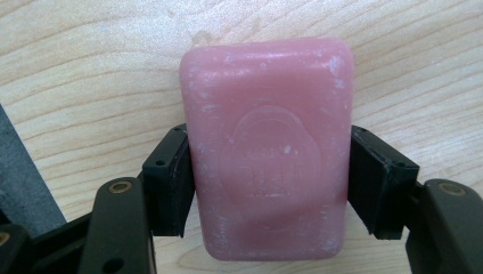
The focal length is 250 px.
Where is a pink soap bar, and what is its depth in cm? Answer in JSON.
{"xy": [267, 90], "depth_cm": 6.8}
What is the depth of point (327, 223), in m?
0.080
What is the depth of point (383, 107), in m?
0.101
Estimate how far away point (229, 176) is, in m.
0.076
